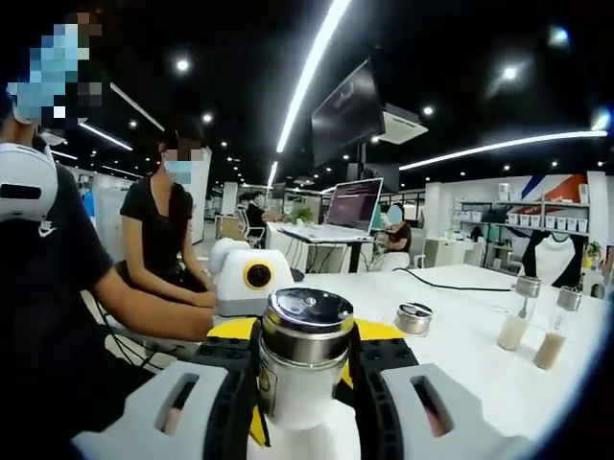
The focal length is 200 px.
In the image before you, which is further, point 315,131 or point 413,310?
point 315,131

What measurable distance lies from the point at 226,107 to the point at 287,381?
13.366 ft

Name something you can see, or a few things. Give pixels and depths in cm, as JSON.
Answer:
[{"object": "seated person", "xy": [163, 240], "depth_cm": 58.9}, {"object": "bottle", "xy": [307, 316], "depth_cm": 8.2}, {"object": "low lidded jar", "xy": [414, 318], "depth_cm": 17.3}]

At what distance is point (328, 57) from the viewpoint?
1.824 meters

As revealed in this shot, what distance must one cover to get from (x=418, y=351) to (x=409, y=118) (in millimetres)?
3219

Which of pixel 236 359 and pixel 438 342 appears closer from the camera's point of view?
pixel 236 359

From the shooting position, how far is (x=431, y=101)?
217.1cm

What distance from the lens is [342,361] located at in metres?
0.083

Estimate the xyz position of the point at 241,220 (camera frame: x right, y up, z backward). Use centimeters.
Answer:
(-129.3, 18.4, -395.8)

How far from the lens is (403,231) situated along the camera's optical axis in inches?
82.77

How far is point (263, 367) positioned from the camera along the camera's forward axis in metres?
0.085

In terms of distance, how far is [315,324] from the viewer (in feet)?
0.252

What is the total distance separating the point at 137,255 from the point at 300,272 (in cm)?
52.5

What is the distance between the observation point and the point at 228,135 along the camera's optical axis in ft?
14.019

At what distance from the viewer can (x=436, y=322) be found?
30.6 cm

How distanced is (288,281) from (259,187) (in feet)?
19.723

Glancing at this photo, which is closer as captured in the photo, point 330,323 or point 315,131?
point 330,323

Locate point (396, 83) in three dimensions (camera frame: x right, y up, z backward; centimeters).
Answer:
(127.6, 204.2, -206.3)
